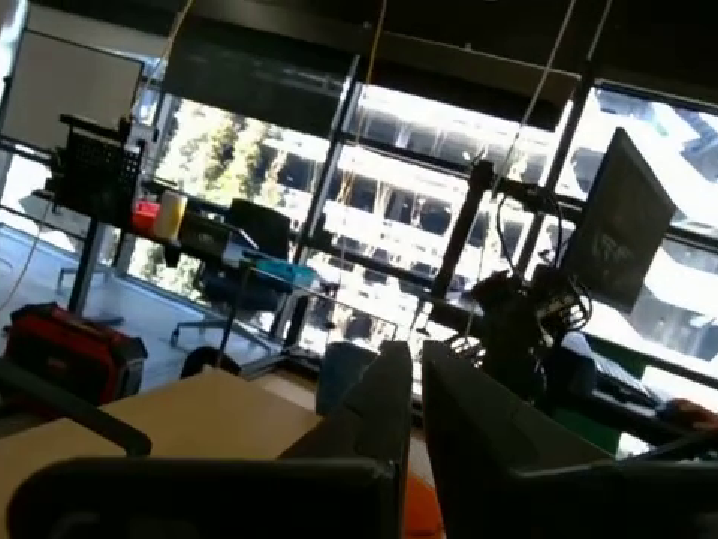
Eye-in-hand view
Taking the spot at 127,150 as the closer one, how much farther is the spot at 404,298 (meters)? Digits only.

1.24

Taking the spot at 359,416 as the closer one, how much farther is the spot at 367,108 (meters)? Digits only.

3.32

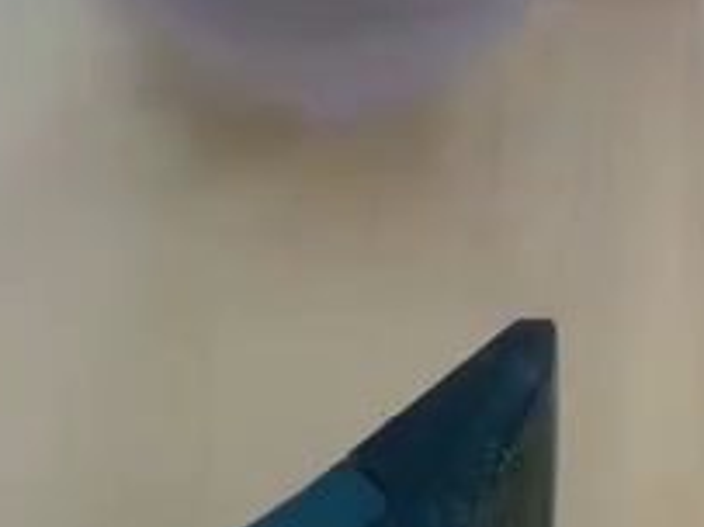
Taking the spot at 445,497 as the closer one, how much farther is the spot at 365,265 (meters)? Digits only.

0.14

